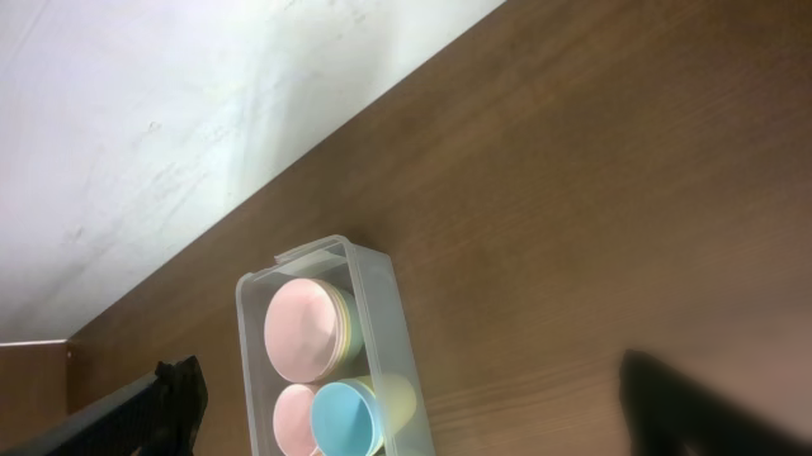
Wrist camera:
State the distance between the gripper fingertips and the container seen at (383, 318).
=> 35.6 centimeters.
